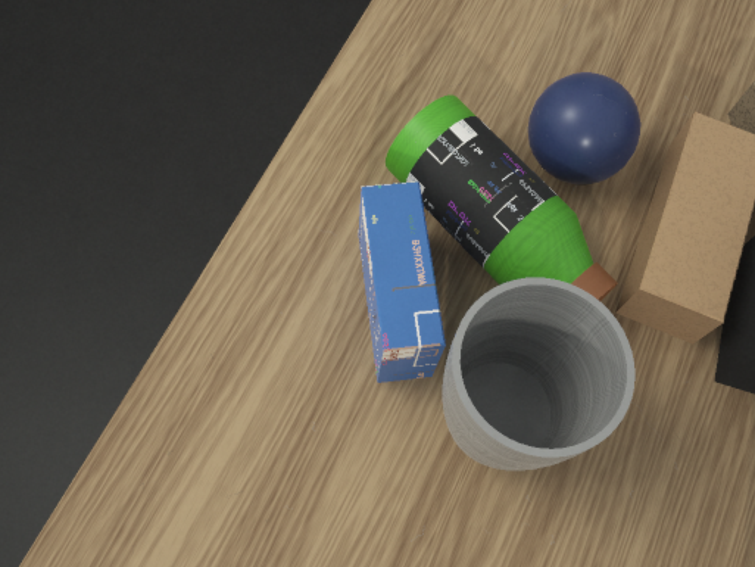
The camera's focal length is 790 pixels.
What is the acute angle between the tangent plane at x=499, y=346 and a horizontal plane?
81°
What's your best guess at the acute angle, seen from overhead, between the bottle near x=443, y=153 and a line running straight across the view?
49°
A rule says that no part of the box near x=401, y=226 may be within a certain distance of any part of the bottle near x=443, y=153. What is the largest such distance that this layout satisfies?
6 mm
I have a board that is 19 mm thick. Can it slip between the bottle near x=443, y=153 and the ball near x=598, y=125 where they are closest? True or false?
false
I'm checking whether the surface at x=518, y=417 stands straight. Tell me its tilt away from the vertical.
90°
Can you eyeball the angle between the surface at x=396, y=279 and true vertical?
90°
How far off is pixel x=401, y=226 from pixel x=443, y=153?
44 mm
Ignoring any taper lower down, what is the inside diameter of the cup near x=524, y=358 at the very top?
61 mm
